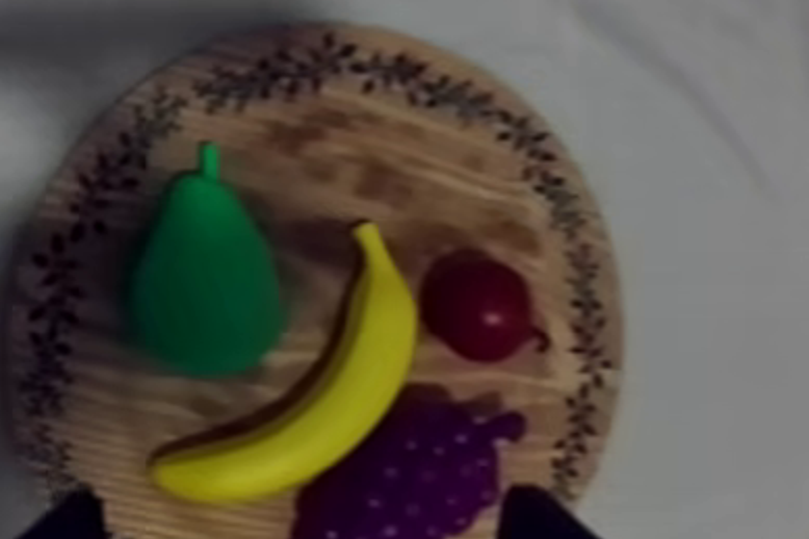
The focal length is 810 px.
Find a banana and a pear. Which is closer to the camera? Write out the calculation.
Banana: at (310, 402), depth ≈ 34.3 cm
Pear: at (204, 288), depth ≈ 30.7 cm
Compare the depths: 30.7 < 34.3
Answer: pear
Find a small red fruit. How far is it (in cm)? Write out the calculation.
Location: (477, 304)
Edge pixels: (428, 328), (526, 289)
Apparent span = √((526 - 428)² + (328 - 289)²) = 105 px
True span ≈ 4.9 cm
Depth = focal length · true span / apparent span = 810 · 4.9 / 105 = 37.8 cm
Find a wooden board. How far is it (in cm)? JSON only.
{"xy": [61, 329], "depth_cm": 32.6}
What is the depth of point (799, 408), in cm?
48.5
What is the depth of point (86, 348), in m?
0.331
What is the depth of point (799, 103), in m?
0.458
